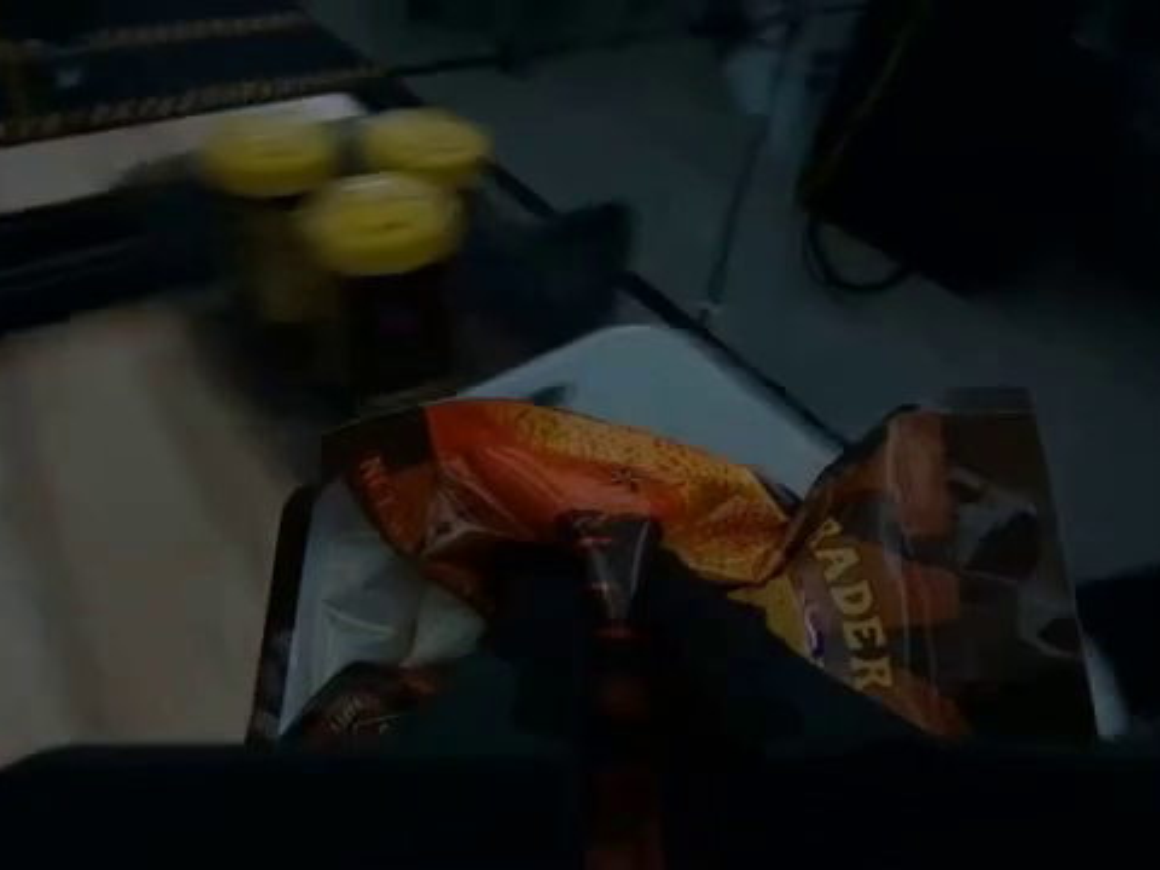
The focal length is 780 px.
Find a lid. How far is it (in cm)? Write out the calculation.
Location: (380, 218)
Endpoints: (303, 229), (460, 219)
Size in the image = √((460 − 303)² + (229 − 219)²) = 157 px
Real size ≈ 6.0 cm
Distance from the camera = focal length × real size ÷ size in the image = 780 × 6.0 ÷ 157 = 29.8 cm
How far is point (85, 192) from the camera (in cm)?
45.7
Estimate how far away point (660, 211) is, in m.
2.348
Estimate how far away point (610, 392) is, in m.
0.318
